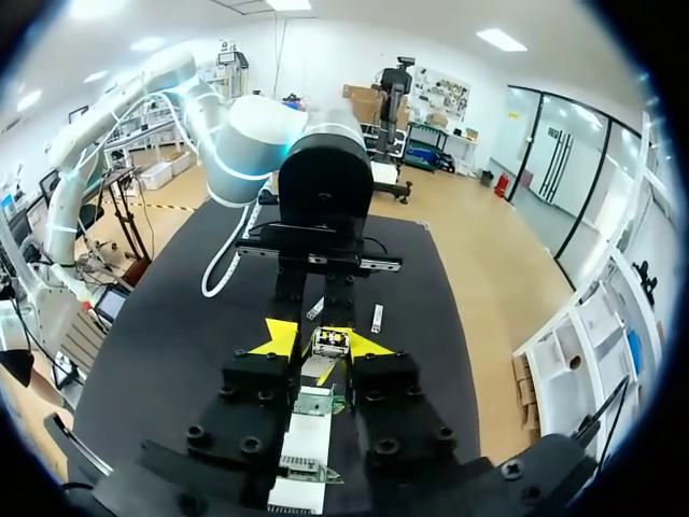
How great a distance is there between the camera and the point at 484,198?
10.080ft

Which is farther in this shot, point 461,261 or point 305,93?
point 305,93

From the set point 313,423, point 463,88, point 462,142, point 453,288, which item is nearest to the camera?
point 313,423

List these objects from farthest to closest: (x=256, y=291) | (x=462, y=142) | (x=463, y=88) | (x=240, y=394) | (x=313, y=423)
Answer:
(x=462, y=142) > (x=463, y=88) > (x=256, y=291) > (x=313, y=423) > (x=240, y=394)

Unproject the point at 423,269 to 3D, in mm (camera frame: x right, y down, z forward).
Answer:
(219, 45, 497)

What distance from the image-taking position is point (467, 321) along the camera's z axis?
1.28 m

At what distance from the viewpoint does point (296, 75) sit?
3.09 metres

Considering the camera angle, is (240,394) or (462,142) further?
(462,142)

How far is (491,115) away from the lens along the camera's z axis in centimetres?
328.3

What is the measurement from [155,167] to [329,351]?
3473mm

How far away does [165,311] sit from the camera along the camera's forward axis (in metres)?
0.33

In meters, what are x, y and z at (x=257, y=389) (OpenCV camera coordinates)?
(-0.024, 0.046, 0.063)

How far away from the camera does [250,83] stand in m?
3.12

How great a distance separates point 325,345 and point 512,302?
2.08 m

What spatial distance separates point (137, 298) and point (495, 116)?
577.7cm

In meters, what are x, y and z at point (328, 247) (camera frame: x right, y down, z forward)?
(0.000, -0.003, 0.174)

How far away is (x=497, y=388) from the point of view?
0.89 m

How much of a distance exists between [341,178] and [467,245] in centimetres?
227.5

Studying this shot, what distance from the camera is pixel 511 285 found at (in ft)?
5.15

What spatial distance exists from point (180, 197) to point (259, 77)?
8.947 feet

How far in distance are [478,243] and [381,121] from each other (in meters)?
1.67

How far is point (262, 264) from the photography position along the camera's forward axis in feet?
1.50

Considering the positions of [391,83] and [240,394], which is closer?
[240,394]
